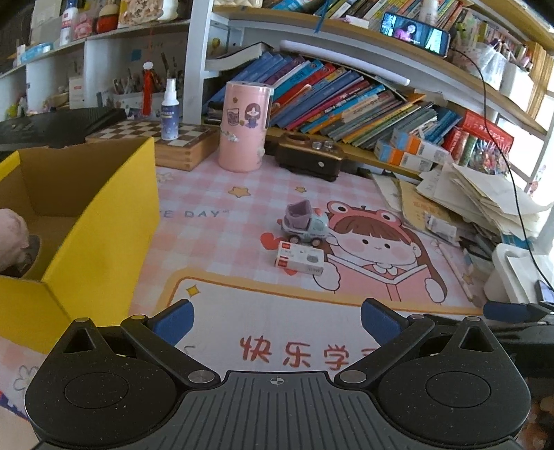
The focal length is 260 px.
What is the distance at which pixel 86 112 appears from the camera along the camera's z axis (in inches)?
20.60

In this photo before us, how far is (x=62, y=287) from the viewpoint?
4.16 inches

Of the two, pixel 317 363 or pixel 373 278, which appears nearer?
pixel 317 363

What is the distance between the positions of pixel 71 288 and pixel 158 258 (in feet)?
0.521

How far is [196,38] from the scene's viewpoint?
1.320 ft

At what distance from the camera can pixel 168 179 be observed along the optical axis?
41.0cm

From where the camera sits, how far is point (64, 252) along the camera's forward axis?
0.110m

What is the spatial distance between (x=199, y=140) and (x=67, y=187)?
26.2 cm

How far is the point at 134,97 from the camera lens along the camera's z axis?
615 mm

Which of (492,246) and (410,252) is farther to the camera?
(492,246)

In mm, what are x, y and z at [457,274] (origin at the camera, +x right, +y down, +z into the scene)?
(282, 57, 333)

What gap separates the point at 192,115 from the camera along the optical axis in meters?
0.523

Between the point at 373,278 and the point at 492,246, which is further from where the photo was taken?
the point at 492,246

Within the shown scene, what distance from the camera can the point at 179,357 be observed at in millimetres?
68

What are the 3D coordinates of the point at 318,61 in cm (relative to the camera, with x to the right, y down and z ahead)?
(9.2, -40.8, 49.0)

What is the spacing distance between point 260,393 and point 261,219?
316mm

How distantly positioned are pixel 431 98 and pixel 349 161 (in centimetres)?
32.2
